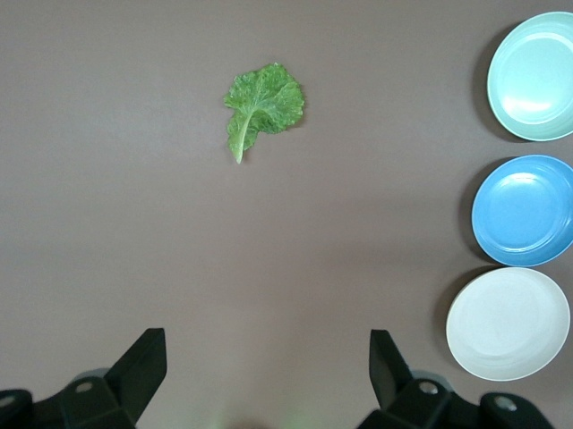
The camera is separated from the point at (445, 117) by 0.594 meters.
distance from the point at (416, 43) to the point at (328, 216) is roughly 0.326 meters
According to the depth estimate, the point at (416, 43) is 0.573 meters from the camera.
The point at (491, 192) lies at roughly 0.604 meters from the camera.
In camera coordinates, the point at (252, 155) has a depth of 0.604 meters.
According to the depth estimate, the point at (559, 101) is 0.582 meters from the camera.
